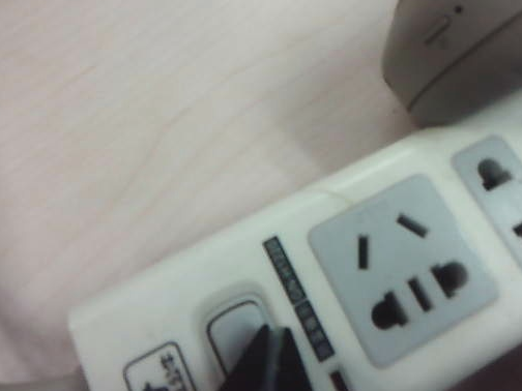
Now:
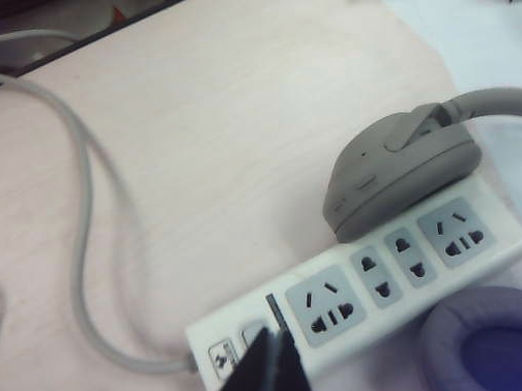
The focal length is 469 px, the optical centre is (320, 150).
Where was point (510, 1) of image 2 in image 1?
out of view
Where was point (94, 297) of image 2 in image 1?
out of view
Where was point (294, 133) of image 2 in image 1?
[258, 32]
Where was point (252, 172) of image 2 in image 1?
[176, 128]
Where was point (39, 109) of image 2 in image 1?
out of view
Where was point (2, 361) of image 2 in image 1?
out of view
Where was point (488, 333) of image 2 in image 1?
out of view
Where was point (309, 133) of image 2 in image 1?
[290, 29]
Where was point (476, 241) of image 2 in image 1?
out of view
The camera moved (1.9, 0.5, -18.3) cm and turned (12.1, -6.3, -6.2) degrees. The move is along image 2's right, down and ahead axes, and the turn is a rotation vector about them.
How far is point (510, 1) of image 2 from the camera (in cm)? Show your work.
Same point in image 1: out of view, so can't triangulate
Depth by eye ~ 40.8 cm
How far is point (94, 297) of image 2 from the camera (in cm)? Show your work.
Same point in image 1: out of view, so can't triangulate
Depth by eye ~ 29.4 cm
